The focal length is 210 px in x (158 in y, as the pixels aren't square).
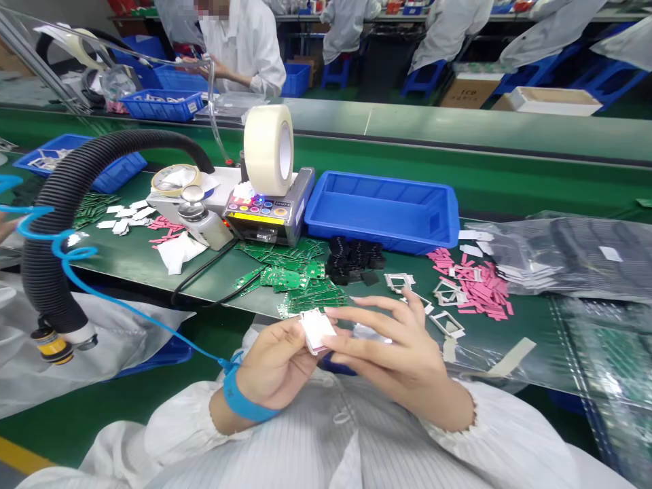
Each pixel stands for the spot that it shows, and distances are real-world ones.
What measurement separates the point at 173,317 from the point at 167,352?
35.1cm

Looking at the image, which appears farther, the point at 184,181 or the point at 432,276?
the point at 432,276

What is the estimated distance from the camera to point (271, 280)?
1.146ft

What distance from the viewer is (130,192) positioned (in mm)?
448

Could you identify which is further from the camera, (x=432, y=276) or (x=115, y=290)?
(x=115, y=290)

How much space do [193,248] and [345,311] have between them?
12.62 inches

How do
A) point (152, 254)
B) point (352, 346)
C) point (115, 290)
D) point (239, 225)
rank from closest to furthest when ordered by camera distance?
point (352, 346), point (239, 225), point (152, 254), point (115, 290)

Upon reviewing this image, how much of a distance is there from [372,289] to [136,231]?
499 millimetres

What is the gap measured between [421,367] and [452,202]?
373 mm

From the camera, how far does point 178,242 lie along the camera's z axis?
36.7cm

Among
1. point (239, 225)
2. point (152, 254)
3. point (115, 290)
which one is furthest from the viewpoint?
point (115, 290)

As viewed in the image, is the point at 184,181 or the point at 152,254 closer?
the point at 184,181

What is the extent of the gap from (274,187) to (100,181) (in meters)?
0.485

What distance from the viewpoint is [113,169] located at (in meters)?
0.405

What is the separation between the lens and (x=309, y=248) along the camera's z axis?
404mm

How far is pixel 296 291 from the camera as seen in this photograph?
34.8cm

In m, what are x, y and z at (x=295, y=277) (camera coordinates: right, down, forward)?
(-0.051, 0.075, 0.355)

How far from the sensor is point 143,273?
13.36 inches

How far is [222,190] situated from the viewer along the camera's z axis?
0.350 metres

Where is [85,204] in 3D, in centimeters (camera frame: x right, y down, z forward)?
(-54.2, -12.1, 37.7)

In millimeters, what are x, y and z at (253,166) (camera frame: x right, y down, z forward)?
(-76, -112, 215)

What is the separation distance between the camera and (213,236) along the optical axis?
343mm

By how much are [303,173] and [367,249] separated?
0.209 metres
